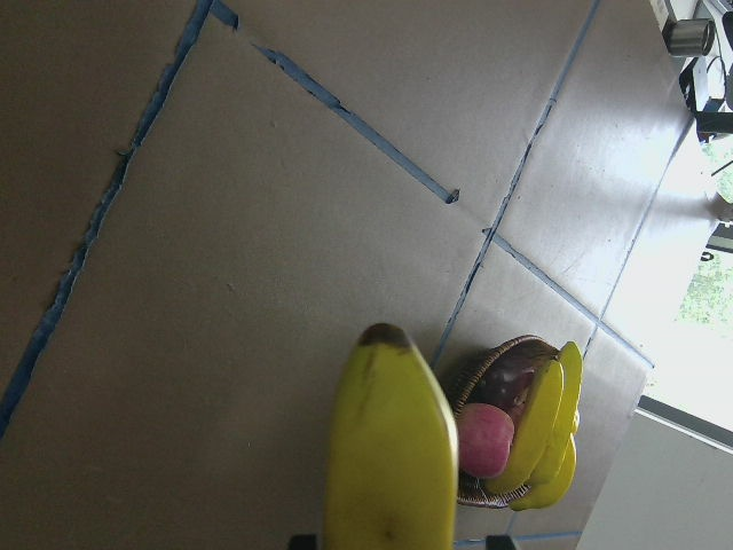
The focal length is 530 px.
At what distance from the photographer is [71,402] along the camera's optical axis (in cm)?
34.4

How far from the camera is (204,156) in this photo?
36.0cm

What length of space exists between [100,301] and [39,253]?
0.05 m

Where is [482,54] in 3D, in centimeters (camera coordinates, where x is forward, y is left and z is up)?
(52.1, -11.3, 21.9)

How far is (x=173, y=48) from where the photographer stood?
328 millimetres

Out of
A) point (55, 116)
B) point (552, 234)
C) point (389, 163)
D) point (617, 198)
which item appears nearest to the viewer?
point (55, 116)

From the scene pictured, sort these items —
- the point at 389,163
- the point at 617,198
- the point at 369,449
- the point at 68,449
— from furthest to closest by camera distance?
the point at 617,198, the point at 389,163, the point at 68,449, the point at 369,449

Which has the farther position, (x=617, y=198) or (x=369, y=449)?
(x=617, y=198)

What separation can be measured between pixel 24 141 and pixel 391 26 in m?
0.29

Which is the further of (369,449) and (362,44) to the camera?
(362,44)

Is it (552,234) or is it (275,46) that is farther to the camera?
(552,234)

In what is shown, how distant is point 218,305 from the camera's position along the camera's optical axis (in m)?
0.40

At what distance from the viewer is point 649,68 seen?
77.5 cm

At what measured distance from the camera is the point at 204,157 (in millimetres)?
361

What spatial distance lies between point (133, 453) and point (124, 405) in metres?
0.04

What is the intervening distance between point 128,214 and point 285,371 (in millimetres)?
192

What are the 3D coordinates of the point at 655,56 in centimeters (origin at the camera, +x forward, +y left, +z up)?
(77.9, -42.3, 32.5)

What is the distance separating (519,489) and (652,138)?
22.96 inches

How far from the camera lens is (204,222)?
1.225 feet

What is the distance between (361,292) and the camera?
498 mm

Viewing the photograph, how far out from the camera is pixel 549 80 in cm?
61.0

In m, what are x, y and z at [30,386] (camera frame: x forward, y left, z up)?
(0.325, 0.206, -0.066)

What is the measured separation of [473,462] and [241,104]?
447 mm
